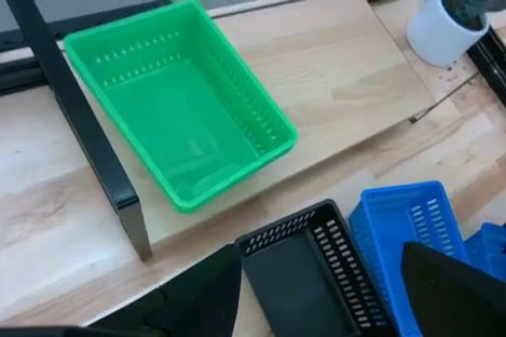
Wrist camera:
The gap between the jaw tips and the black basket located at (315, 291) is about 28 cm.
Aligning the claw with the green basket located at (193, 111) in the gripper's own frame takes 10 cm left and 2 cm up.
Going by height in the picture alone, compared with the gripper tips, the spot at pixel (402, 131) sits higher.
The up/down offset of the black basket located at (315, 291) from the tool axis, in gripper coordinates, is 17 cm down.
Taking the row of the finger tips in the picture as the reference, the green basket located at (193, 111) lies above it.
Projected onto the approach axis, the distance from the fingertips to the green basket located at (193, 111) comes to 24 cm.
